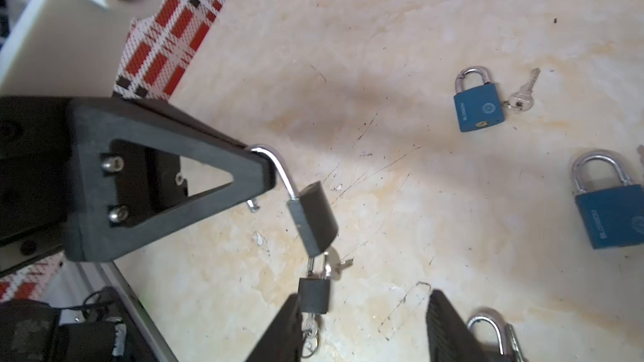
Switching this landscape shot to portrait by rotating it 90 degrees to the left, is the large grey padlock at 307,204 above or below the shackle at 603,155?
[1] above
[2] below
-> 2
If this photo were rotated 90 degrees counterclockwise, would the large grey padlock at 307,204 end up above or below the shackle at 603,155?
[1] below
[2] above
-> 1
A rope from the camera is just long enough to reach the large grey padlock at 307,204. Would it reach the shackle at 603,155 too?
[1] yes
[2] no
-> 2
